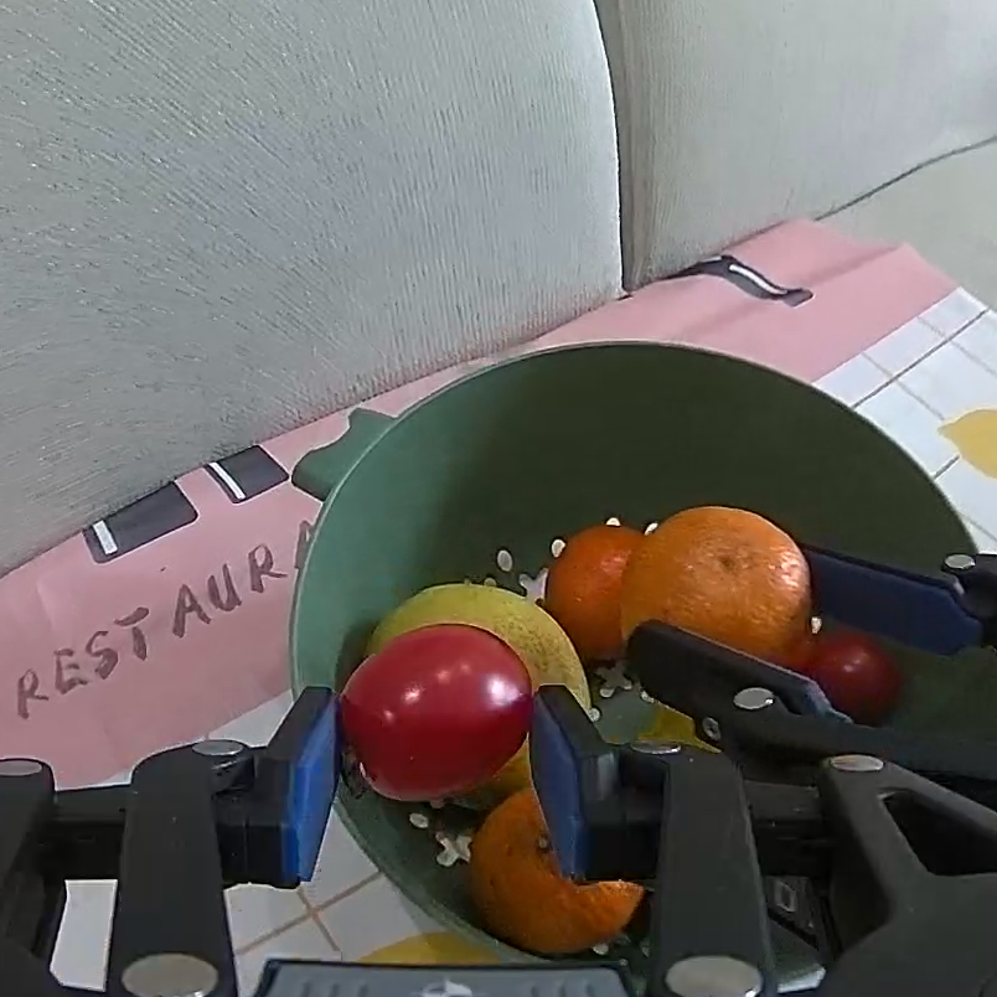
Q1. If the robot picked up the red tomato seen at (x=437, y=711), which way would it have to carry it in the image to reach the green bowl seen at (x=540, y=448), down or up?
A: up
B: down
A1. A

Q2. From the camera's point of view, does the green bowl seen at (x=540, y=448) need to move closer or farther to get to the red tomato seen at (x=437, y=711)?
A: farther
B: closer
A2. B

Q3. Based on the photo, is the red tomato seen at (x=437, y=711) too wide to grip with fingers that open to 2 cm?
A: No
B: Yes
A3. B

